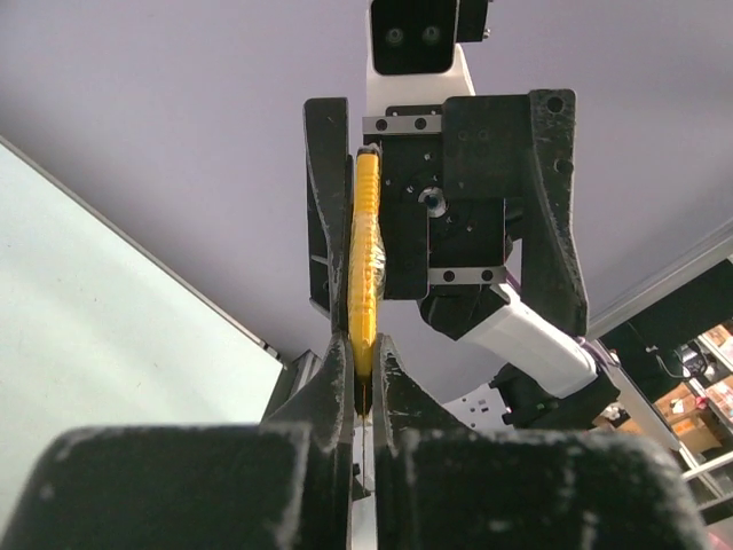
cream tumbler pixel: Not found.
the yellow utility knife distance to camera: 166 millimeters.
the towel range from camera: Not in the image.
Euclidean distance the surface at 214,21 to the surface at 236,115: 128 millimeters.
